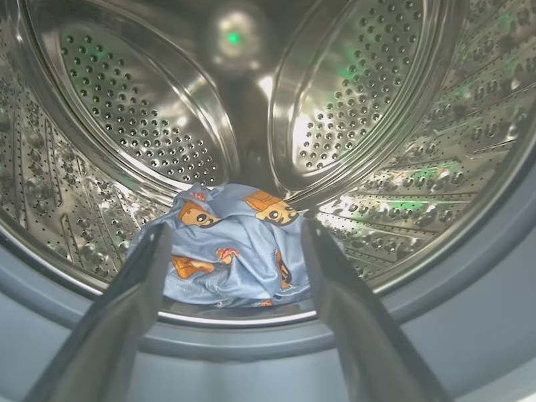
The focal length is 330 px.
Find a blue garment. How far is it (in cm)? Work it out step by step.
Location: (238, 260)
Edge pixels: (218, 187), (218, 306)
Apparent size = 306 − 187 = 119 px
True size ≈ 10.5 cm
Distance = focal length × true size ÷ apparent size = 330 × 10.5 ÷ 119 = 29.1 cm
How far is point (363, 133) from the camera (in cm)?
47.9
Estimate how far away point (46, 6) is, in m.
0.367
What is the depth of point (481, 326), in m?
0.164
